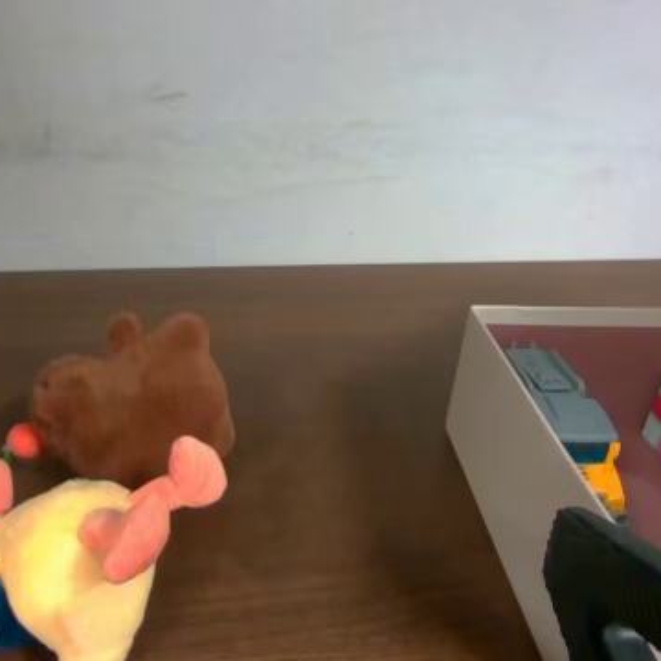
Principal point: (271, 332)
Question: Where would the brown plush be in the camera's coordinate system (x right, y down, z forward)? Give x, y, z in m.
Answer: -0.077, 0.038, 0.323

